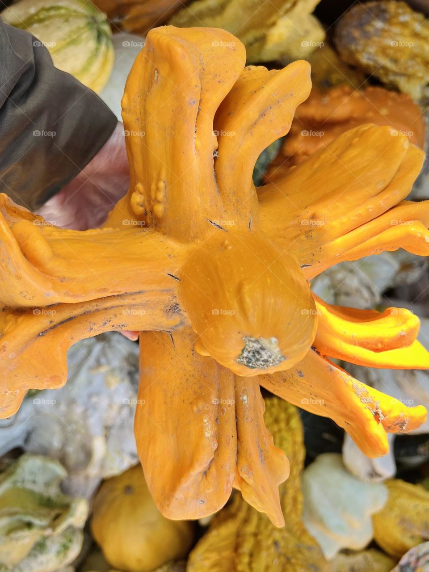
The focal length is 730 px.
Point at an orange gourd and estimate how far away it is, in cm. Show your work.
Location: (343, 118)
Edge pixels: (271, 163), (412, 101)
Size in pixels = sqrt((412 - 271)**2 + (163 - 101)**2) = 154 px
Real size ~ 8.5 cm
Distance from the camera = focal length * real size / size in pixels = 730 * 8.5 / 154 = 40.3 cm
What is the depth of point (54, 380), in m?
0.263
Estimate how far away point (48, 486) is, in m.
0.389
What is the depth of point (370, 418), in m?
0.307
